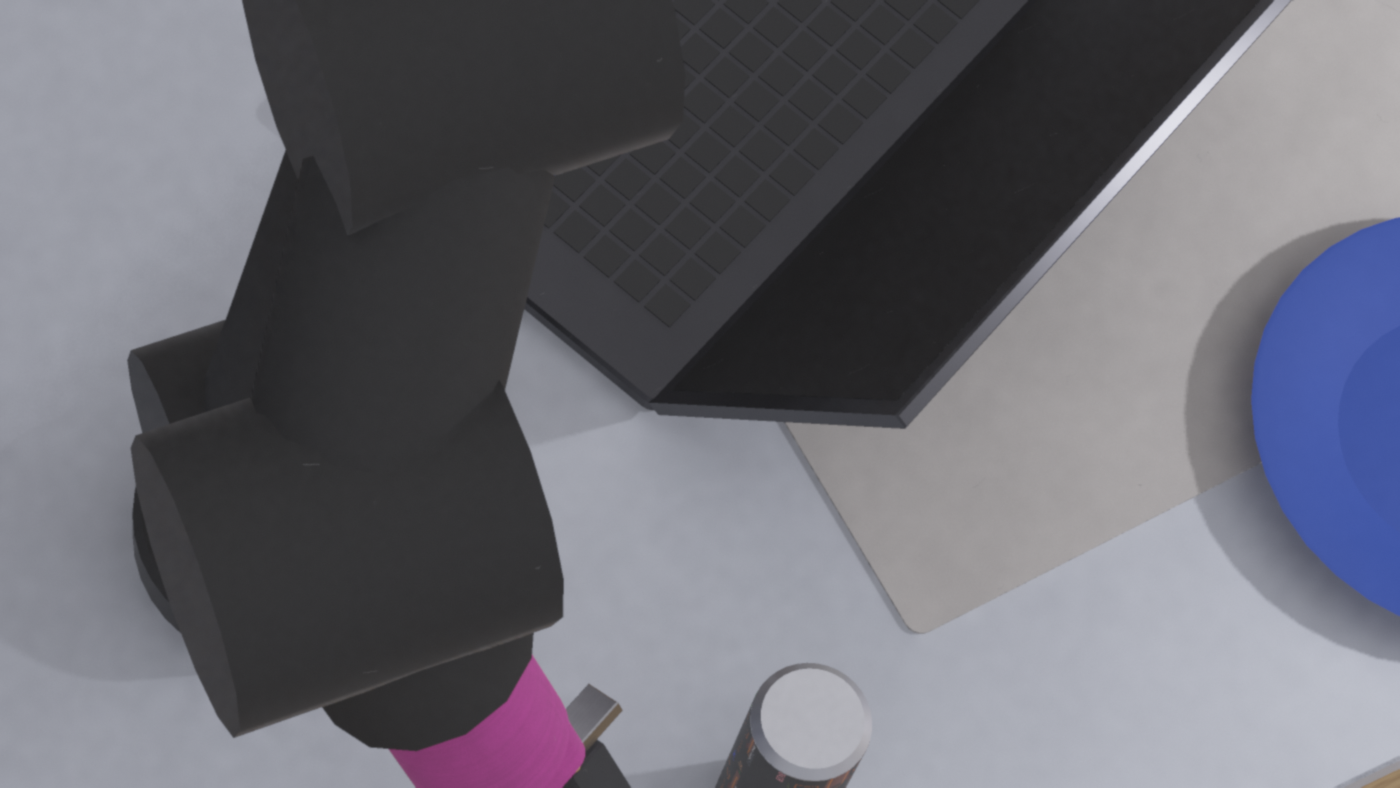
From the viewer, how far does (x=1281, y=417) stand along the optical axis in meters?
1.952

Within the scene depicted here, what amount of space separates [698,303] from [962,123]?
154 mm

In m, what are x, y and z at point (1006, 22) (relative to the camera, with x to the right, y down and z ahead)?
(0.153, -0.185, 2.024)

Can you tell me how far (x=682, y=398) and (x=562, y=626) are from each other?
0.120m

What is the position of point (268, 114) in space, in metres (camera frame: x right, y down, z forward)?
(-0.209, -0.135, 1.966)

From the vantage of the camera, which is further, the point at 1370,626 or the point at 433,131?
the point at 1370,626

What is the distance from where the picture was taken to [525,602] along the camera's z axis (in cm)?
124.4

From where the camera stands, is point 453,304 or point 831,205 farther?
point 831,205

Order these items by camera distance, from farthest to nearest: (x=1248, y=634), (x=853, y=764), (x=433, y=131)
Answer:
(x=1248, y=634)
(x=853, y=764)
(x=433, y=131)

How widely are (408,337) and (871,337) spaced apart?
2.084ft

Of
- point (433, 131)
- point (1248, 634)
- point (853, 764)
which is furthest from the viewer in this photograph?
point (1248, 634)

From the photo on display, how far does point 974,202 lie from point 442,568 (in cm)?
69.4

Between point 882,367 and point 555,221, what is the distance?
23.0cm

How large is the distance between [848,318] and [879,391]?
8.9 centimetres

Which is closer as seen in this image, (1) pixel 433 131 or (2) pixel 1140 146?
(1) pixel 433 131

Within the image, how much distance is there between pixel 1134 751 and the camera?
1.897 metres

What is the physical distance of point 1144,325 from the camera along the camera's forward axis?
77.95 inches

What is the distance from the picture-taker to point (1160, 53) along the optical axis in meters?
1.877

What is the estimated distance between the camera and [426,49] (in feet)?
3.851

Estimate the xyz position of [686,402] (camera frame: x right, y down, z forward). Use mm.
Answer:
(-6, 4, 1894)

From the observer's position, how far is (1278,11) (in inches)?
72.87

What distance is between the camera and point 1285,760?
1905 mm

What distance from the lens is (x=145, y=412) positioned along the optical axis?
175.3 cm
